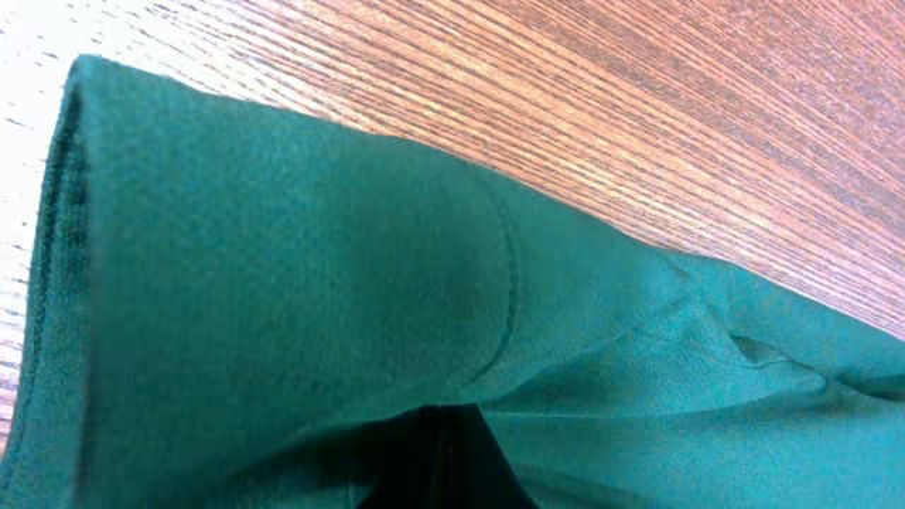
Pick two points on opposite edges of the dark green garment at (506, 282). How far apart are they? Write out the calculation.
True size ≈ 18.4 cm
Edges: (30, 282), (771, 282)
Size in the image = 771 - 30 = 741 px
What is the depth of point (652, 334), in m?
0.126
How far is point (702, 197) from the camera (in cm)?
13.4
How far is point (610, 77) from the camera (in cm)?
12.3
